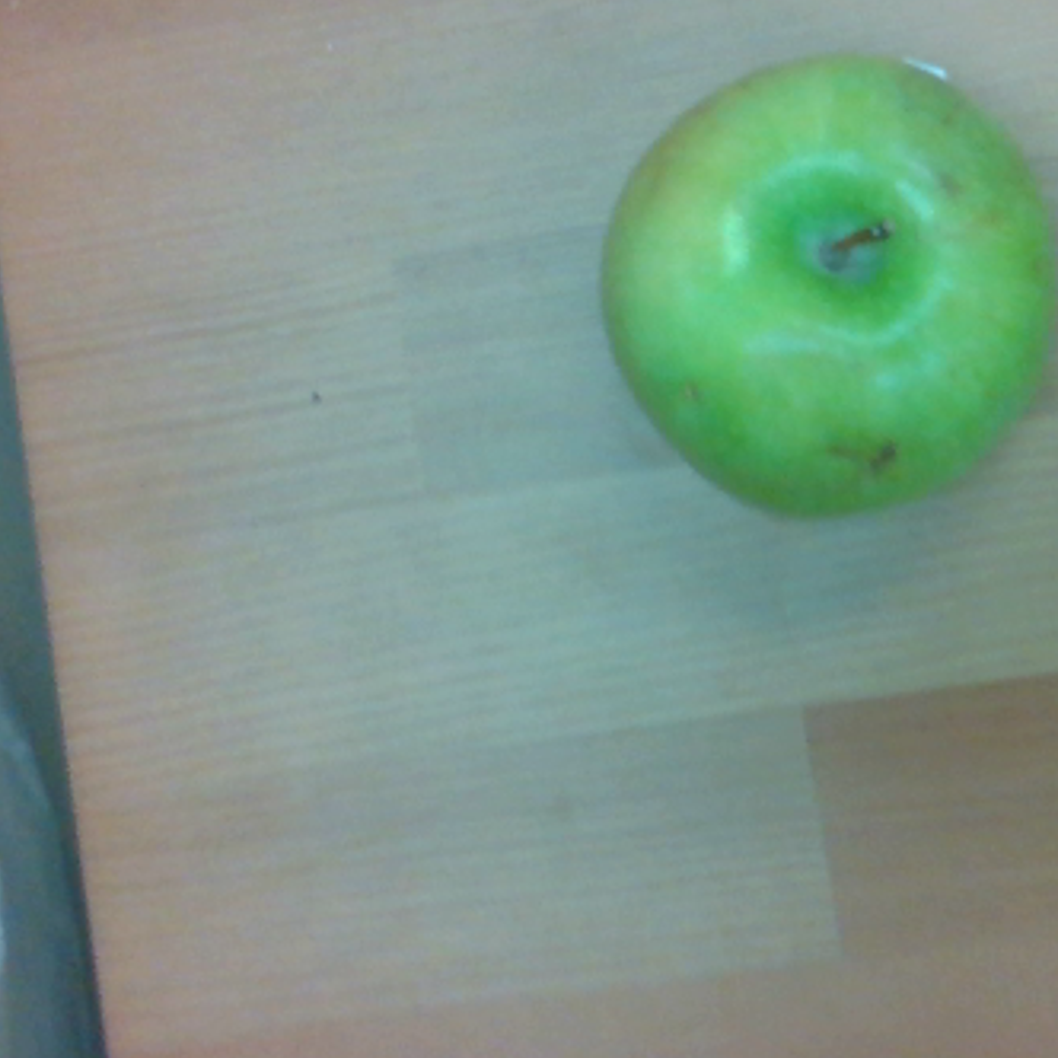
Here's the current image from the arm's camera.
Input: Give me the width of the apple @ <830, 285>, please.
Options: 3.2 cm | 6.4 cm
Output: 6.4 cm
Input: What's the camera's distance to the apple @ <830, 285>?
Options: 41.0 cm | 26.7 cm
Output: 26.7 cm
